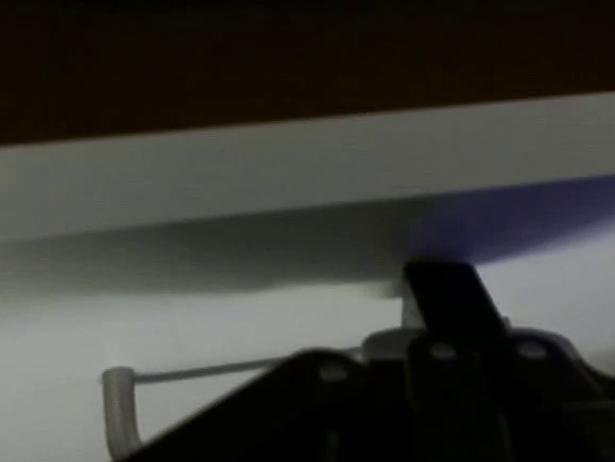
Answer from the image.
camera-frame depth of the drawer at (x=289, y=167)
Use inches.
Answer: 5.4 in
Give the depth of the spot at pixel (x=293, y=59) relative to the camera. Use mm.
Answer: 255 mm
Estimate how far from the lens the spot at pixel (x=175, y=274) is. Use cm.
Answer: 14.9 cm
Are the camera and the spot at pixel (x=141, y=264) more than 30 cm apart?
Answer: no
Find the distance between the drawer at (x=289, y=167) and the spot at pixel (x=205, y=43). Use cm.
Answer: 13.2 cm
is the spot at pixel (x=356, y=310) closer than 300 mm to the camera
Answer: yes
